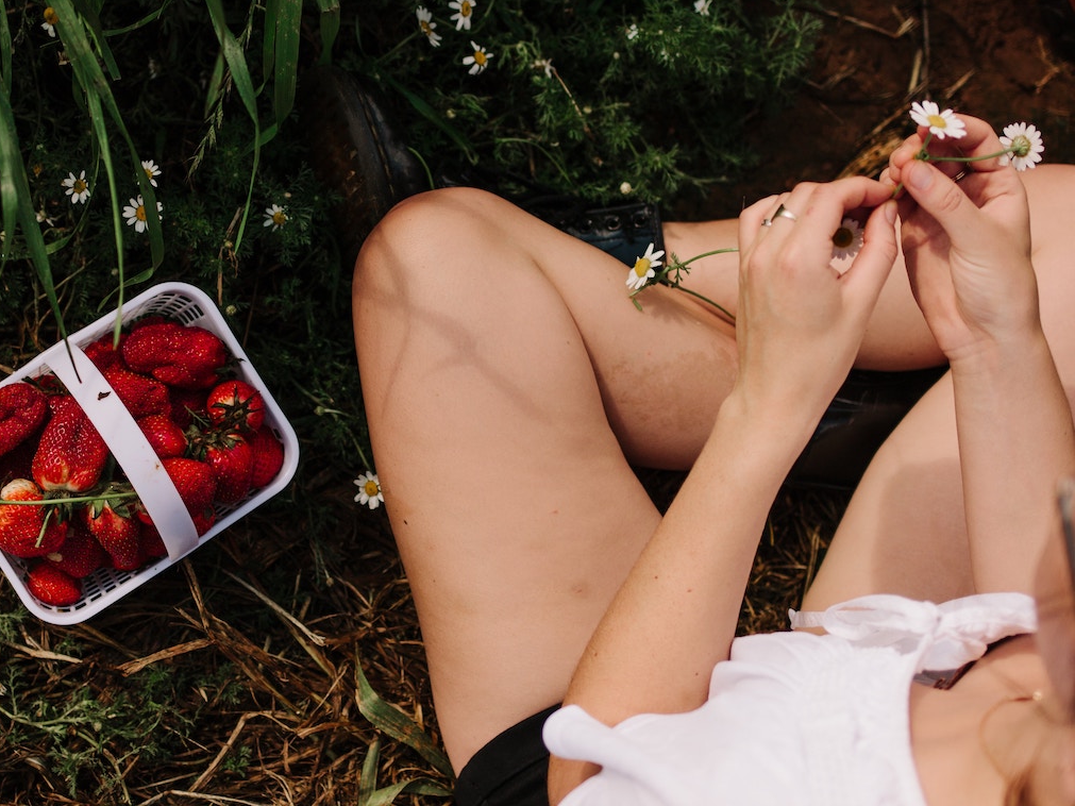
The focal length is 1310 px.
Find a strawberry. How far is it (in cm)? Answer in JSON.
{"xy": [175, 353], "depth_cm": 72.0}
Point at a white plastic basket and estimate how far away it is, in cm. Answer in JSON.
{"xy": [130, 449], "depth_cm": 65.3}
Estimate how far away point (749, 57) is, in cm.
85.9
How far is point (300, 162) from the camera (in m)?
0.807
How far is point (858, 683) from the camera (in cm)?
50.6
